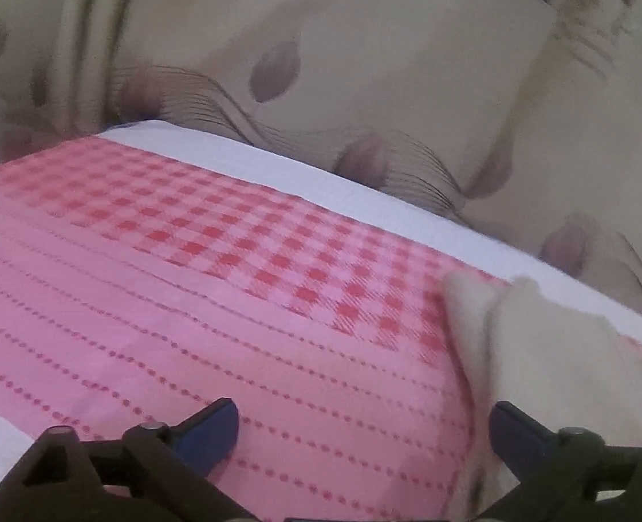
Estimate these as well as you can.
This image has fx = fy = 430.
- Which is nearer to the camera, would you say: the beige curtain at (373, 65) or pixel (144, 267)?
- Pixel (144, 267).
- Farther one, pixel (108, 253) or pixel (196, 71)?
- Pixel (196, 71).
- Is the distance from the camera to pixel (392, 219) greater than the distance to pixel (342, 160)? (yes/no)
- No.
- How far is pixel (235, 448) from me, looking through this camera?
- 14.4 cm.
